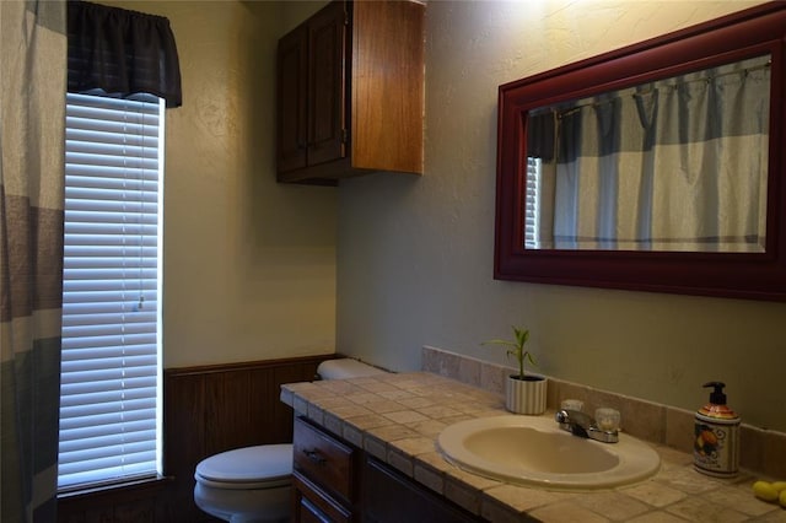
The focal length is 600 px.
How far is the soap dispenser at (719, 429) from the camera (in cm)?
114.5
